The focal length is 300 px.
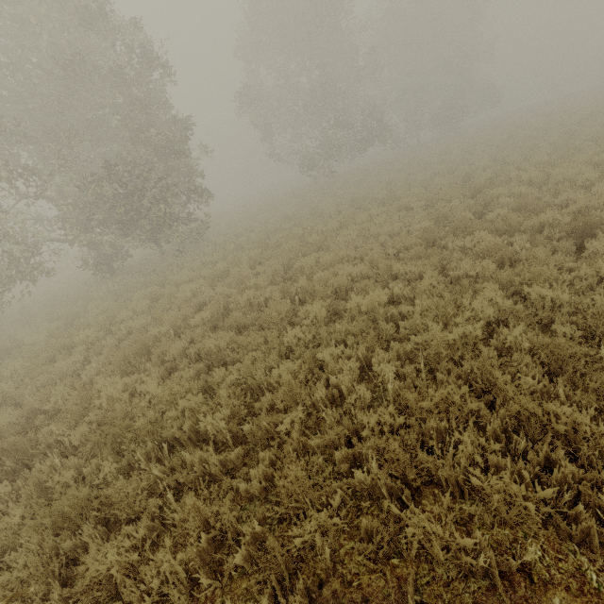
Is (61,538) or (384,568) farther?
(61,538)

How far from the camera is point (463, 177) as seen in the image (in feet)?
46.7

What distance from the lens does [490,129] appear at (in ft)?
102

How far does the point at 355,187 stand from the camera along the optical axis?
2189 cm

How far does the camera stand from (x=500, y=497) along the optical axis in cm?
269

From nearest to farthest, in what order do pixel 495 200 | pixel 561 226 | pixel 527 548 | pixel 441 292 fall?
pixel 527 548 < pixel 441 292 < pixel 561 226 < pixel 495 200

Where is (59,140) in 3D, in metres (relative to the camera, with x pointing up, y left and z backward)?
(7.60, 11.36, -14.17)

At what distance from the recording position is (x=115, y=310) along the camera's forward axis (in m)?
11.4

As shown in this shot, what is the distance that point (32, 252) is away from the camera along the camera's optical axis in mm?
13820

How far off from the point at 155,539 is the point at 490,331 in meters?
5.67

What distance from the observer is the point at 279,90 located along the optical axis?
30.2m

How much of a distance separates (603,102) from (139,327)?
34972 mm

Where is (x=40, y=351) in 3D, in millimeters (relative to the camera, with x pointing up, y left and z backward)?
(-1651, 8726, -10062)

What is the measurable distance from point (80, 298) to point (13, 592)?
13.9m

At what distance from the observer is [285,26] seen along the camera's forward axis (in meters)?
24.7

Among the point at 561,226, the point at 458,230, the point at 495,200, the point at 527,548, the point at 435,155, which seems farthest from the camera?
the point at 435,155

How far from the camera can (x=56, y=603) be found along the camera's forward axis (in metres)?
3.10

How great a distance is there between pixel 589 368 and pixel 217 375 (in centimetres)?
560

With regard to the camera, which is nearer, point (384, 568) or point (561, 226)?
point (384, 568)

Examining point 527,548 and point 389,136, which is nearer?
point 527,548

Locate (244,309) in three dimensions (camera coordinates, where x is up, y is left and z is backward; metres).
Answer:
(-0.19, 1.55, -8.22)
